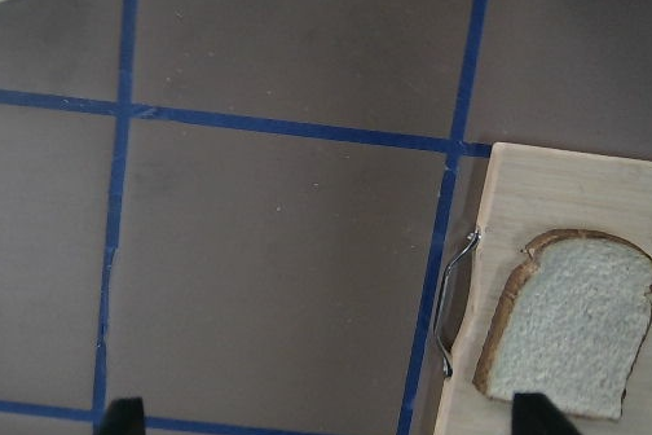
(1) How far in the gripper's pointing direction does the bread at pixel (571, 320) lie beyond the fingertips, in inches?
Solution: 10.1 in
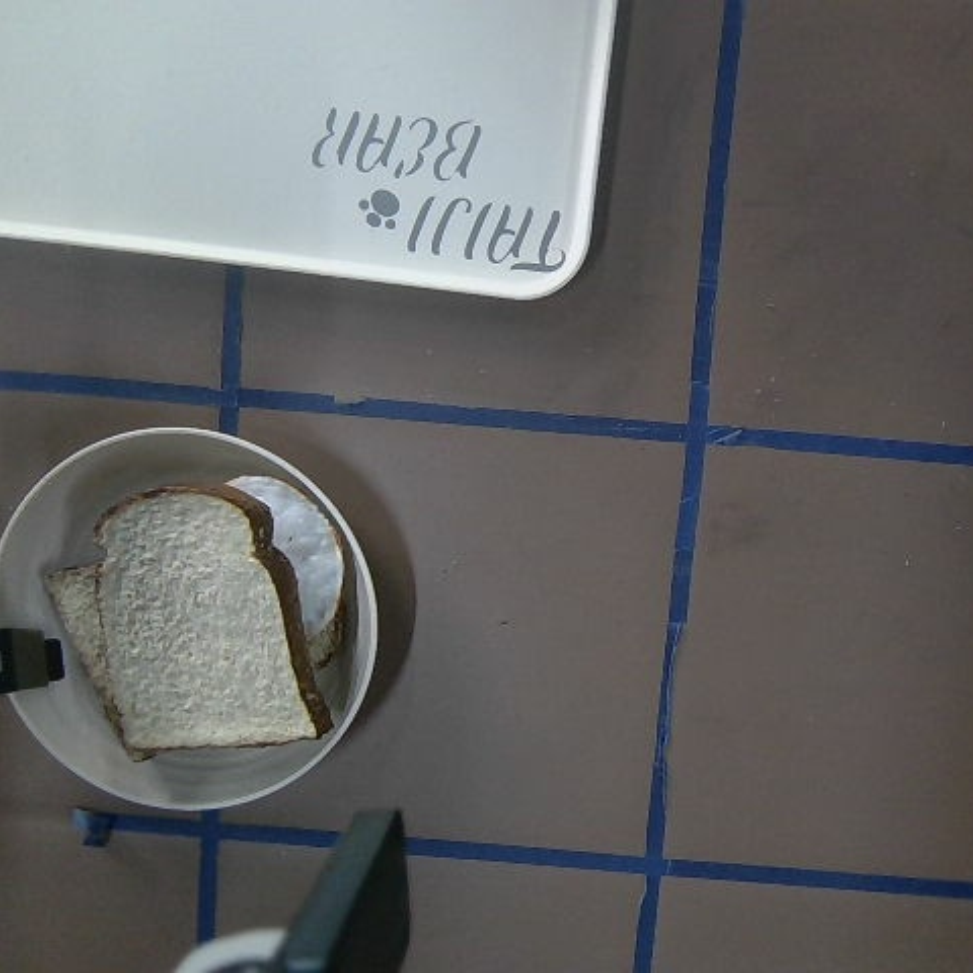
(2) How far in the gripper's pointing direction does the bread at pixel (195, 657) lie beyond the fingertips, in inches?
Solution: 11.5 in
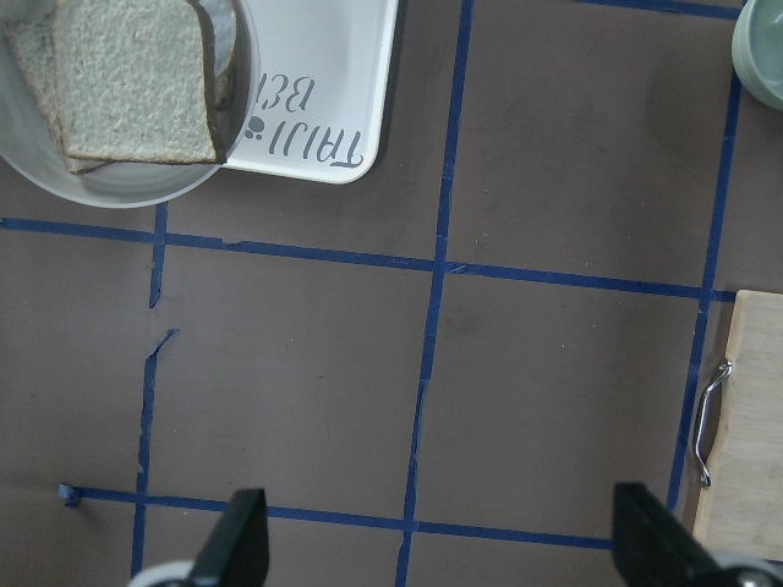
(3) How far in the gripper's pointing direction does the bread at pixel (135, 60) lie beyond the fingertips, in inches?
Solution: 7.7 in
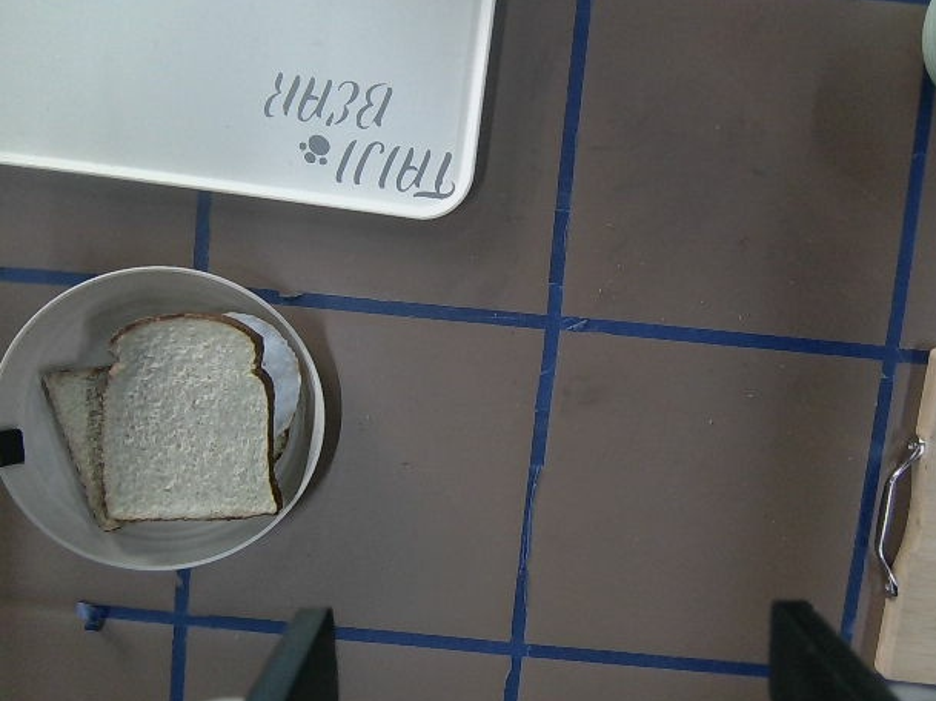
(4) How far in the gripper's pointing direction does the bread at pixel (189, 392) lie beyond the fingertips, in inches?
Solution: 12.1 in
